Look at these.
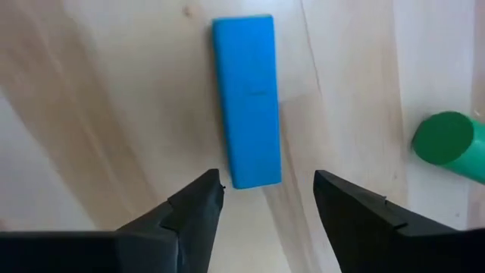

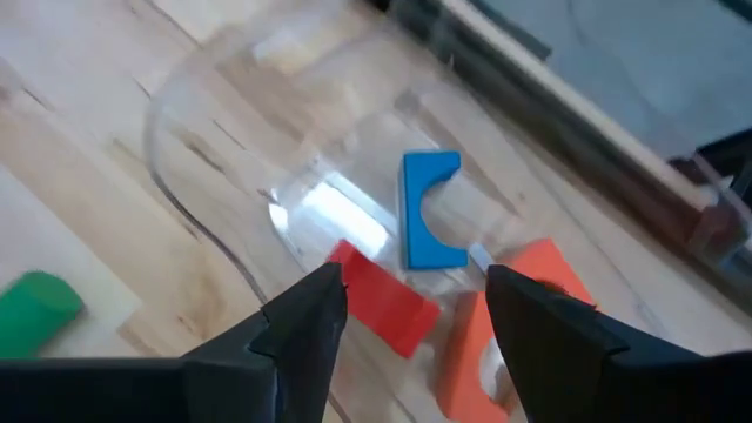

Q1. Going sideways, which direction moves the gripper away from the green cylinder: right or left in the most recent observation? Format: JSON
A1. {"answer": "right"}

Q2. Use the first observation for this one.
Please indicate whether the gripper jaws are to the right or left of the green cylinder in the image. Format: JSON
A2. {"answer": "left"}

